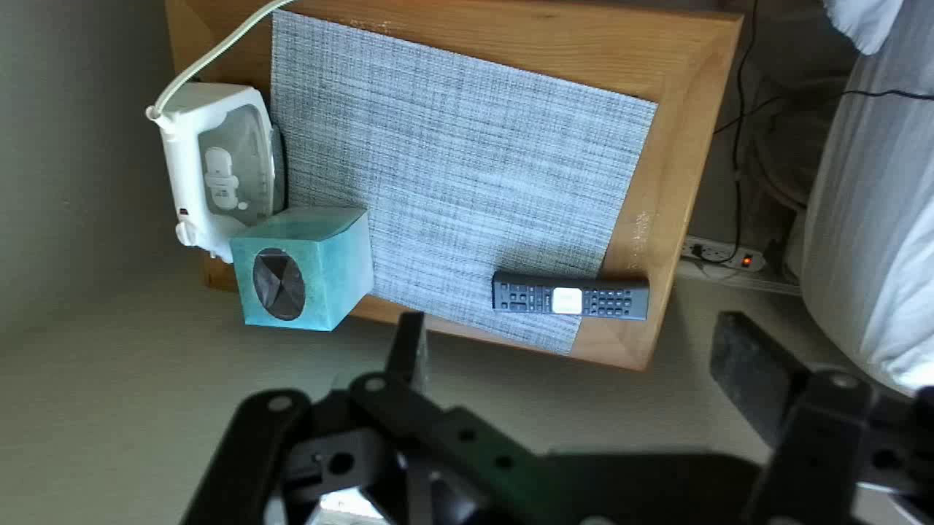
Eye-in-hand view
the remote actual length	18.5 centimetres
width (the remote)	4.4 centimetres
